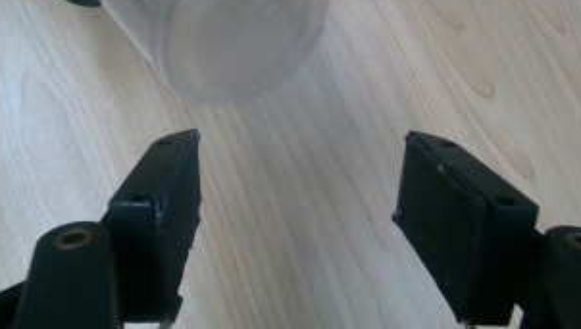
Question: Depth of the spot at (x=530, y=108) from the viewer? A rough figure will do.
Answer: Maybe 24 centimeters.

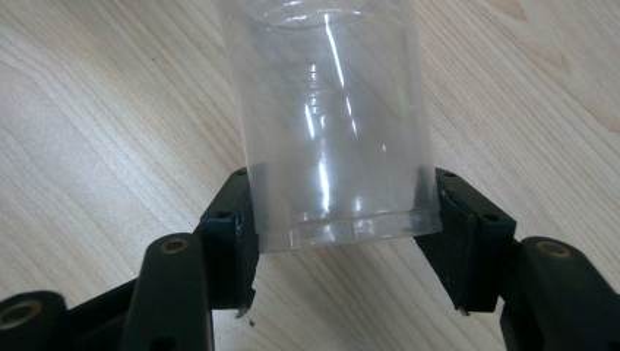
Question: Depth of the spot at (x=394, y=126) from the viewer? A rough figure will do.
Answer: Maybe 8 centimeters.

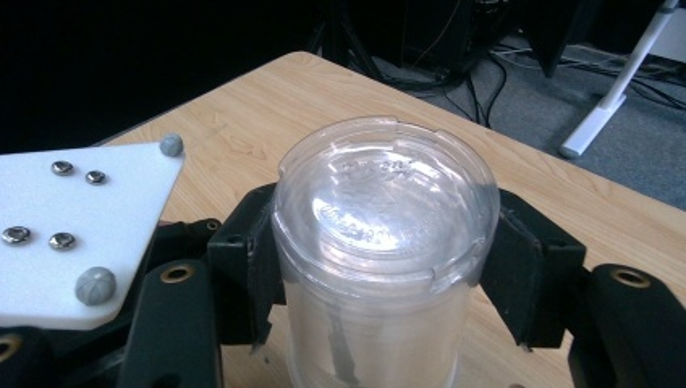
Question: Depth of the spot at (x=542, y=332) from the viewer? A rough figure will do.
Answer: Maybe 8 centimeters.

